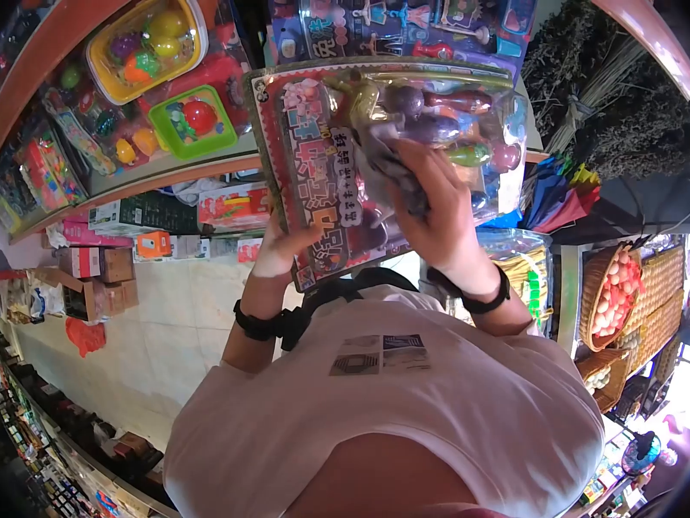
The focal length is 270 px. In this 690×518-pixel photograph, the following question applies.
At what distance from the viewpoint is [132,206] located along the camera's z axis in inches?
31.05

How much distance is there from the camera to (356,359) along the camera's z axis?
0.263 meters

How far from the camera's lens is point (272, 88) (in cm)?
23.1

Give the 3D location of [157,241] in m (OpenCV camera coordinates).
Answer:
(-0.834, -0.069, 0.969)

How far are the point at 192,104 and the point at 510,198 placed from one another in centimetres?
53.1

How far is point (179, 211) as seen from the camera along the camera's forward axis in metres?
1.117

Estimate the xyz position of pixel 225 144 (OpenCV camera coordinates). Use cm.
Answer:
(-18.2, -17.3, 35.0)

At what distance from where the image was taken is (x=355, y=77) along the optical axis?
0.829 feet

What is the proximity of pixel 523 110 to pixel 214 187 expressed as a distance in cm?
95.0

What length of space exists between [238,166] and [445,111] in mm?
360

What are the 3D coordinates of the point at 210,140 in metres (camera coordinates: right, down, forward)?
(-0.206, -0.179, 0.341)

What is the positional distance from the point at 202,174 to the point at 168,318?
4.969 ft

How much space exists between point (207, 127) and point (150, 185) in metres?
0.246

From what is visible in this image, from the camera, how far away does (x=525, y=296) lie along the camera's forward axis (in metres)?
0.821

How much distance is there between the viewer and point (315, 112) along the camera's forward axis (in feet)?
0.775

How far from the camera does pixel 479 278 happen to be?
0.252 meters

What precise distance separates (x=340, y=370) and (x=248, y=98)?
0.945 feet

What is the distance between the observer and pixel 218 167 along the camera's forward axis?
1.429 ft
